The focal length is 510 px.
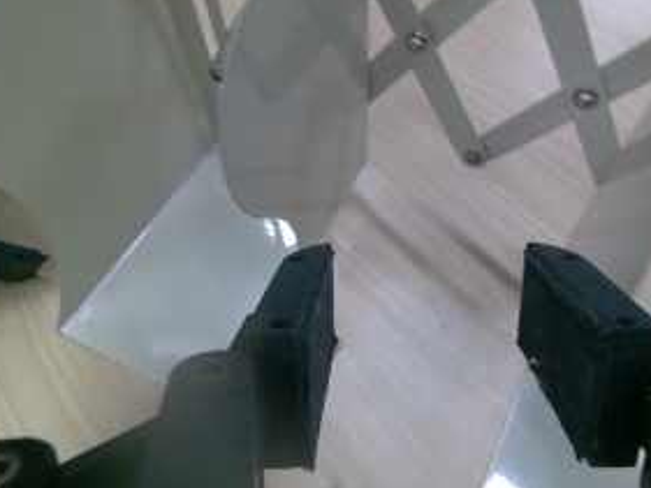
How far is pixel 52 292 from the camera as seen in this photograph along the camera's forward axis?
261 millimetres

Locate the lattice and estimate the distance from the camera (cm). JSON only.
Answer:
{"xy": [587, 100], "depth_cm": 17.6}

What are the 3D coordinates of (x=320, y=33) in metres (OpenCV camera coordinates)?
(-0.001, -0.074, 0.178)

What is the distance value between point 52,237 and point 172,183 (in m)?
0.073

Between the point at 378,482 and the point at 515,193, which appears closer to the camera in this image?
the point at 378,482

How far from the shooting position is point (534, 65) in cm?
33.2

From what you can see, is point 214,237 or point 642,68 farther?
point 214,237

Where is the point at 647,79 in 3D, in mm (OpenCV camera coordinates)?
(109, -56, 160)

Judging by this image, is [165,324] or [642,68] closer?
[642,68]

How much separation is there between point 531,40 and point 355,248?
0.707ft

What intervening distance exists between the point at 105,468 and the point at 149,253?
8.56 inches

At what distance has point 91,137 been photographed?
0.228 m

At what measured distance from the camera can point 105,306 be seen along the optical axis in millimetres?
255

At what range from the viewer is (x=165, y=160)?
274mm

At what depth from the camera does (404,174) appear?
0.940 ft

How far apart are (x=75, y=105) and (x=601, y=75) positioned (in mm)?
201

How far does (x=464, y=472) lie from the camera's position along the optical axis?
0.658 feet

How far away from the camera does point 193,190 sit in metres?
0.290
